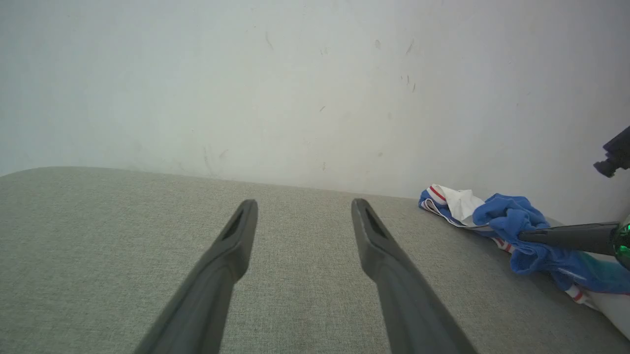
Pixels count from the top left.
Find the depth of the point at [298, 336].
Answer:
18.9 cm
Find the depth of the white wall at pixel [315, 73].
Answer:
47.4 cm
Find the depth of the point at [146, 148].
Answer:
51.4 cm
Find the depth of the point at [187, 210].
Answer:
31.1 cm
